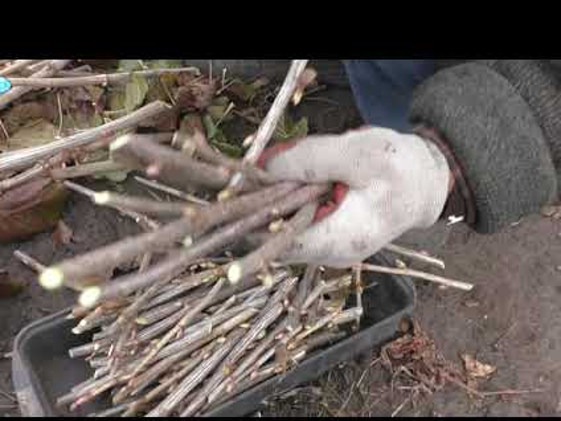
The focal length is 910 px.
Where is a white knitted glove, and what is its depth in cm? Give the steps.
Position in the image: (372, 195)
Opposite edges: (283, 257), (447, 164)
Apparent size = √((447 - 283)² + (257 - 164)²) = 189 px
Real size ≈ 13.4 cm
Distance = focal length × real size / apparent size = 910 × 13.4 / 189 = 64.5 cm
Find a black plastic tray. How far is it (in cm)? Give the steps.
Position in the image: (64, 371)
Opposite edges: (16, 379), (409, 315)
Apparent size = √((409 - 16)² + (379 - 315)²) = 398 px
Real size ≈ 34.1 cm
Distance = focal length × real size / apparent size = 910 × 34.1 / 398 = 78.0 cm
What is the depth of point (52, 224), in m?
0.898
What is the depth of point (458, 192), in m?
0.659
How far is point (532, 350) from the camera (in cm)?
85.5
